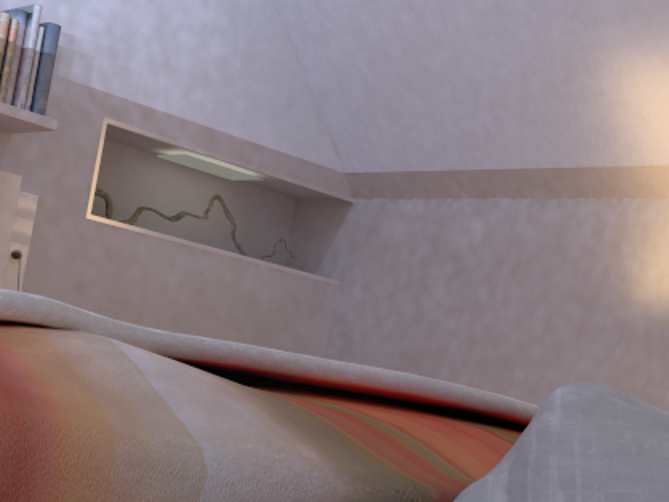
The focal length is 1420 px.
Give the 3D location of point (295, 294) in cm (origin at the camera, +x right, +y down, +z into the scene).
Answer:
(-13, 15, 465)

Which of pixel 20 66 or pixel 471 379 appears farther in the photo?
pixel 471 379

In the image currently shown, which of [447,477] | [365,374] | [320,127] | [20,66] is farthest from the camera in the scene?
[320,127]

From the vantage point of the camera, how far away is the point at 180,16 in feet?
14.2

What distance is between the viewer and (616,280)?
397 centimetres

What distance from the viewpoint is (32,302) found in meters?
0.76

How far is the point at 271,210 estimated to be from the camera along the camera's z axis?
4.97 meters

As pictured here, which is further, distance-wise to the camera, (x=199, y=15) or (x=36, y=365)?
(x=199, y=15)

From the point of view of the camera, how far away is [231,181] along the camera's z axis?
4.84 m

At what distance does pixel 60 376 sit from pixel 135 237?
3.55 meters

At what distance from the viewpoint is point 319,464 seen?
0.76 meters

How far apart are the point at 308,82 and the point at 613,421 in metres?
3.78

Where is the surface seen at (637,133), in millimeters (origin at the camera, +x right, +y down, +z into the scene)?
(808, -310, 3861)

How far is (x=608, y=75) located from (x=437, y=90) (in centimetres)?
62

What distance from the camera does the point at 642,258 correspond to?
3.93 m

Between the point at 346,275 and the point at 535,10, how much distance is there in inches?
49.4

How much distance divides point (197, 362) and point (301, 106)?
379 centimetres

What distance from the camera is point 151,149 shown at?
4.53 metres

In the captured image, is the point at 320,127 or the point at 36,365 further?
the point at 320,127

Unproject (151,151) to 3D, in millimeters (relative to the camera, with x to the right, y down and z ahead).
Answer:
(-587, -318, 4564)

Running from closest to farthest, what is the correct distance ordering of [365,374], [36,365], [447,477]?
[36,365]
[447,477]
[365,374]

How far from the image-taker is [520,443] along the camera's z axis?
88 cm

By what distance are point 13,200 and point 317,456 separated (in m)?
3.19
